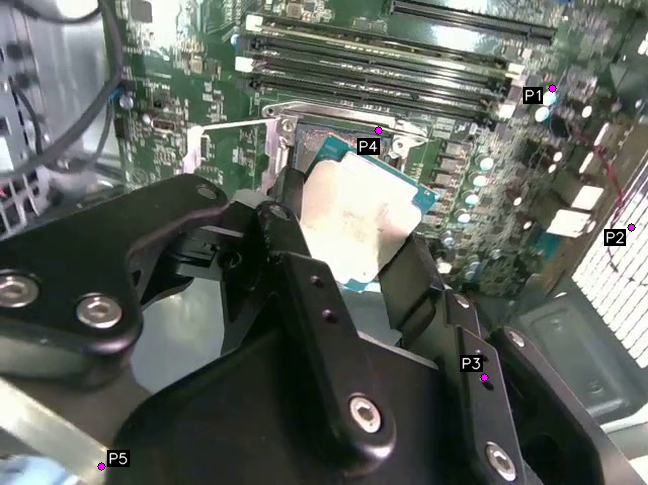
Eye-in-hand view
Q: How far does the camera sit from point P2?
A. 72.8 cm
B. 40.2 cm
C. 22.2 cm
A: C. 22.2 cm
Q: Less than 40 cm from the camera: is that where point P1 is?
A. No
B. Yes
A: B. Yes
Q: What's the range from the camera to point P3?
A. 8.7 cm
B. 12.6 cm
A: A. 8.7 cm
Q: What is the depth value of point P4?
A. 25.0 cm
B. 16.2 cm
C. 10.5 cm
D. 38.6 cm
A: A. 25.0 cm
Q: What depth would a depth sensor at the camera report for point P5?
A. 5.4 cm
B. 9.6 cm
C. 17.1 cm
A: A. 5.4 cm
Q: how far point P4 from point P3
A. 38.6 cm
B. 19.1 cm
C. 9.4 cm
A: B. 19.1 cm
